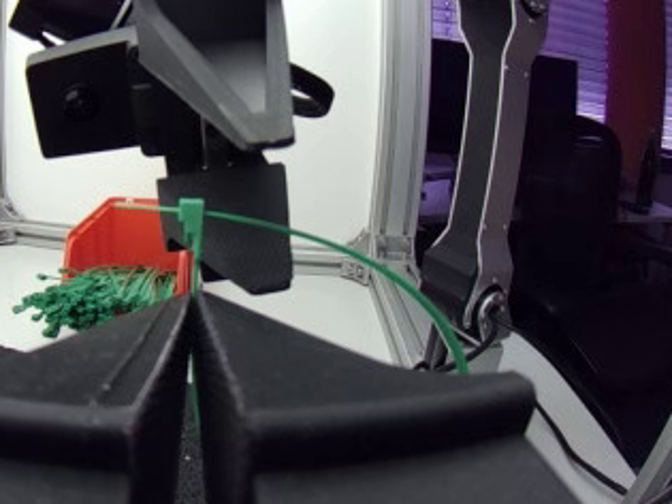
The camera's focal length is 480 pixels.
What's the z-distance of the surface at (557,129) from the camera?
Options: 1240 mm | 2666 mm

1240 mm

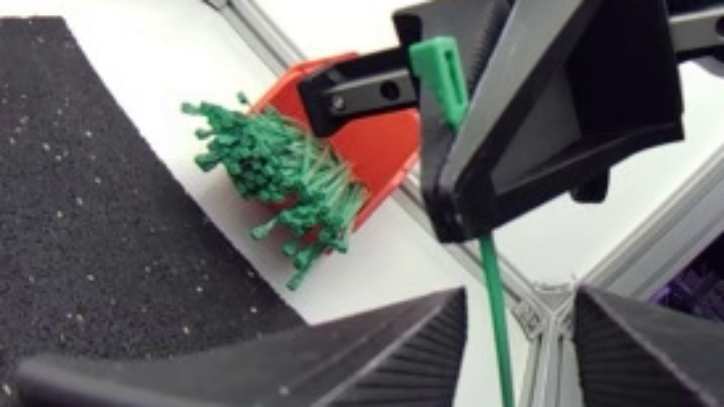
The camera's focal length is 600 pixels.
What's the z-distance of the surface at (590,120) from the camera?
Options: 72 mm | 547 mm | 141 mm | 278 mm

141 mm

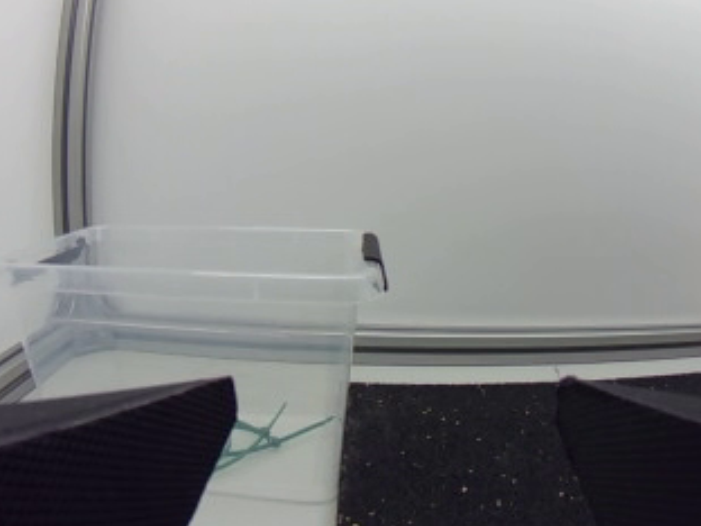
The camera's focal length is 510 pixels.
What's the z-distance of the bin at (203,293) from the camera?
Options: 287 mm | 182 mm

287 mm

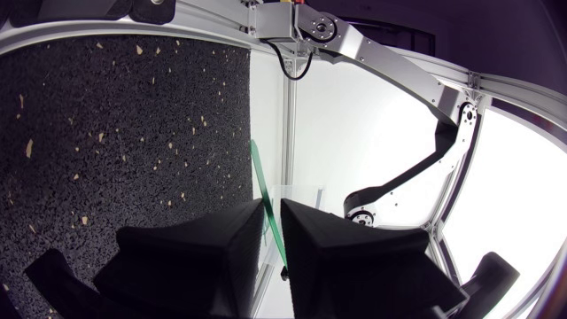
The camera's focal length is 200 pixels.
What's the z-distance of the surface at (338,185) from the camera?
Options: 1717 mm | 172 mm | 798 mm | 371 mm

798 mm

